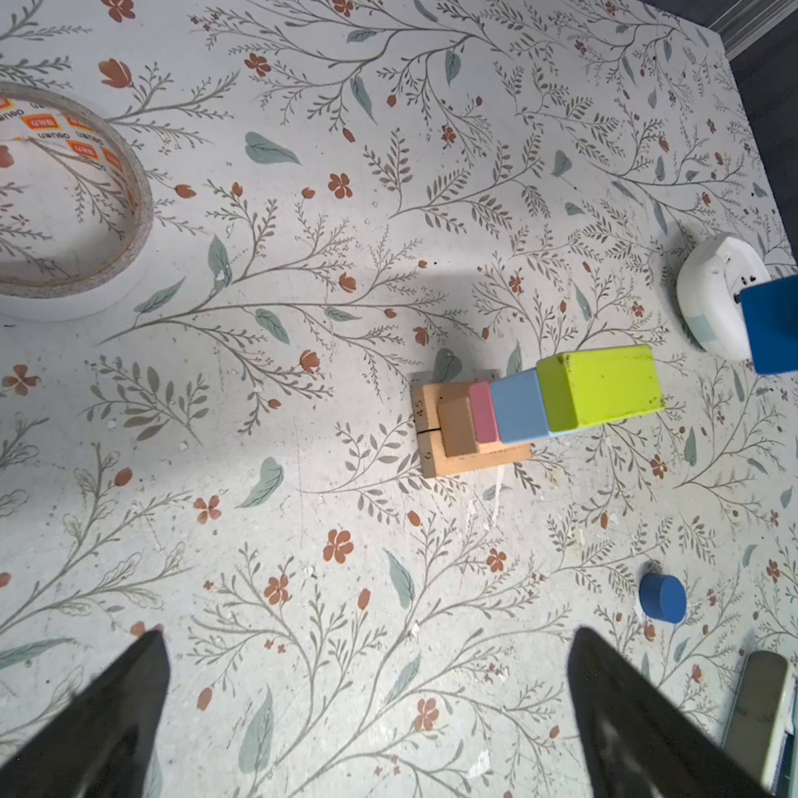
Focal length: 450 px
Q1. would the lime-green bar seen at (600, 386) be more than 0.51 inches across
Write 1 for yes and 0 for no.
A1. 1

